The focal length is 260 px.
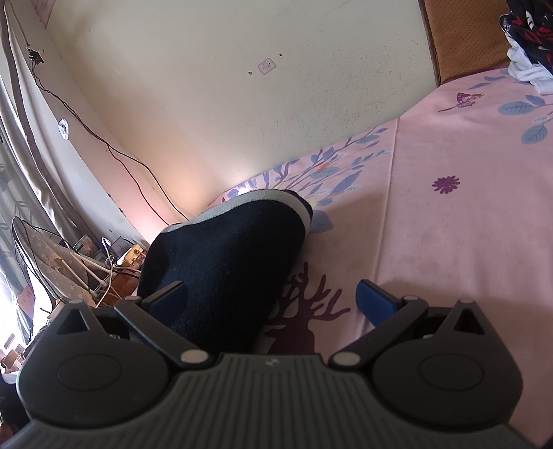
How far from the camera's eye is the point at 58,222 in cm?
77.8

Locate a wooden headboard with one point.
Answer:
[463,35]

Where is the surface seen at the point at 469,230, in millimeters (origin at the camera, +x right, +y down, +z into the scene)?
(113, 1, 120)

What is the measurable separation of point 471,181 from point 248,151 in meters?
0.42

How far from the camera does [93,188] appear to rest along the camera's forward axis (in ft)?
2.12

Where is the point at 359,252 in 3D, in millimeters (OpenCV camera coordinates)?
(58, 16, 170)

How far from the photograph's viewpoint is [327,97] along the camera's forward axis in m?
0.36

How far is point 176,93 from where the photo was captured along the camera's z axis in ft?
1.62

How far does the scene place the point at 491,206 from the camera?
0.384 ft

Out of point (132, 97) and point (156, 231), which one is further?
point (156, 231)

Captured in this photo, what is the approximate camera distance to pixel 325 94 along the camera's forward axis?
362 mm

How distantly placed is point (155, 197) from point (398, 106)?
715mm

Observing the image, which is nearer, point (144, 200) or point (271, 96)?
point (271, 96)

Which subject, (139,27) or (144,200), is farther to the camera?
(144,200)

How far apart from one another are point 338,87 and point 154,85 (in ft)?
1.45

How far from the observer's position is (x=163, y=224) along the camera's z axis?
753mm

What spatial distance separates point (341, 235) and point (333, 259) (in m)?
0.03

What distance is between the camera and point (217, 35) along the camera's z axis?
37.3 centimetres
